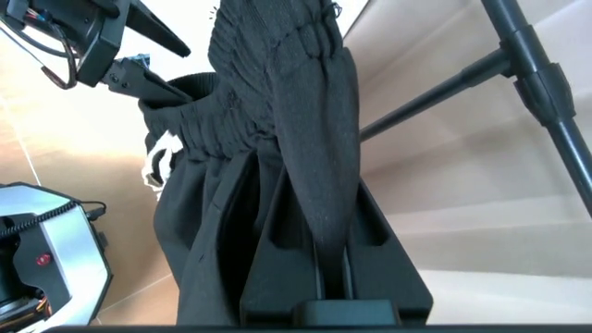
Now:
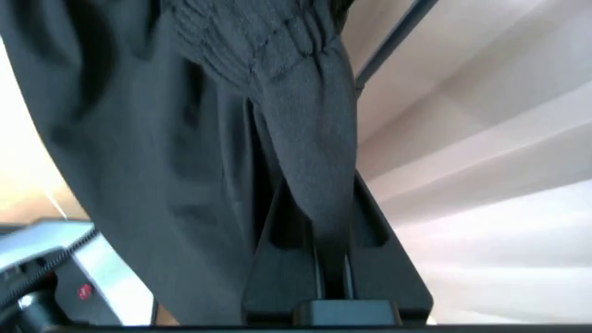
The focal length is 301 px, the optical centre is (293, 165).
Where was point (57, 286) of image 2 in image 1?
[18, 249]
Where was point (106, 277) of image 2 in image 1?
[68, 251]
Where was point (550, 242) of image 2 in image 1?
[456, 313]
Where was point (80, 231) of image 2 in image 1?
[54, 203]
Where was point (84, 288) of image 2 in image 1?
[44, 257]
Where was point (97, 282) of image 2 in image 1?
[57, 254]
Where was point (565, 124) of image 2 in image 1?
[479, 225]
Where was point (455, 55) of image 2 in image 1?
[416, 145]
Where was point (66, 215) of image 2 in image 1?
[40, 181]
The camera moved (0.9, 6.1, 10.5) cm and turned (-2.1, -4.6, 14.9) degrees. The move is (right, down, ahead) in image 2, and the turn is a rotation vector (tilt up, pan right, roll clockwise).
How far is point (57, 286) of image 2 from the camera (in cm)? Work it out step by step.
In image 1: (18, 249)
Lens distortion: small
With the camera's turn undone = (18, 249) rotated by (2.1, 4.6, -14.9) degrees = (89, 292)
Disparity in x = 89 - 57 = 32 px
Pixels from centre = 89 - 293 = -204 px
Depth = (focal length * move right - pixels from centre * move ahead) / disparity = (301 * 0.9 - (-204) * 10.5) / 32 = (270.9 - (-2142)) / 32 = 2412.9 / 32 = 75.4 cm
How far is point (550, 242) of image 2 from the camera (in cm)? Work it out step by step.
In image 1: (456, 313)
Lens distortion: too large to triangulate
Depth by eye: about 65.4 cm
